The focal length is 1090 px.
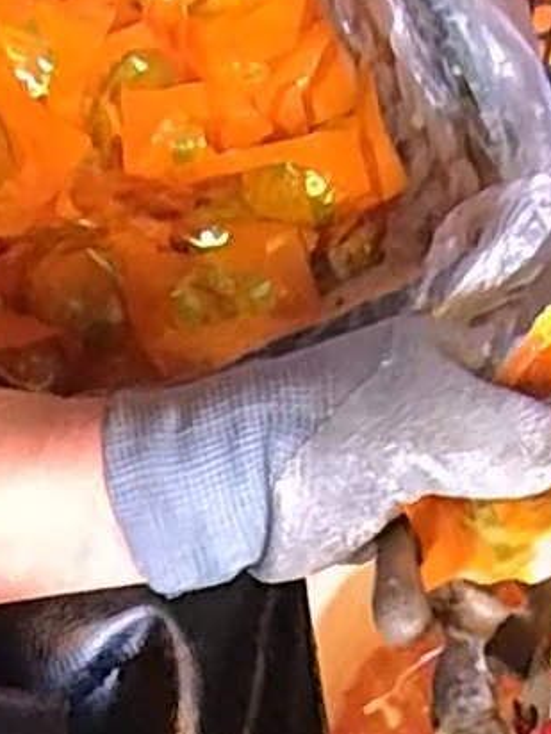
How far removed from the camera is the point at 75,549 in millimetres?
314

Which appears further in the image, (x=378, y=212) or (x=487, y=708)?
(x=378, y=212)

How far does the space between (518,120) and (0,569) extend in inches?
10.97

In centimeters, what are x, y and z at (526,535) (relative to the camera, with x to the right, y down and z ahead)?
(7.2, 4.8, 31.2)

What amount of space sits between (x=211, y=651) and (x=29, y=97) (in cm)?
27.5

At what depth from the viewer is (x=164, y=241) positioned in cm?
52.1

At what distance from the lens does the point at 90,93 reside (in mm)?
522

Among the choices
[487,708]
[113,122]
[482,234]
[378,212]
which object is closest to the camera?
[487,708]

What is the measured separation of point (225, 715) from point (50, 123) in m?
0.281

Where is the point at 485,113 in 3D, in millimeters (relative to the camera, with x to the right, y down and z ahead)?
(90, -109, 456)

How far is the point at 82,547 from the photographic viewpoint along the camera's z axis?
31.4cm

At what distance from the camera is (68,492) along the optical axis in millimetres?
305

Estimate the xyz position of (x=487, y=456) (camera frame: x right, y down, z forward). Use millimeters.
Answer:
(60, 26, 308)

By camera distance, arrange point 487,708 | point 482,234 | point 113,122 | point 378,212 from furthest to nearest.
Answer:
point 378,212
point 113,122
point 482,234
point 487,708

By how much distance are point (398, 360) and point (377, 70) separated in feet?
0.915

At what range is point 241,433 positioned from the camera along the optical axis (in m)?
0.305

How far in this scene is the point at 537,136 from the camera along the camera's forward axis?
1.469 ft

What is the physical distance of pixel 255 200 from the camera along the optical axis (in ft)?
1.834

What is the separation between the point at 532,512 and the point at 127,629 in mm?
129

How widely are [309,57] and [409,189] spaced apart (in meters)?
0.089

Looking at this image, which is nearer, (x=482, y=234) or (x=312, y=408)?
(x=312, y=408)

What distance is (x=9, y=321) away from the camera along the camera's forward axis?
1.606 ft
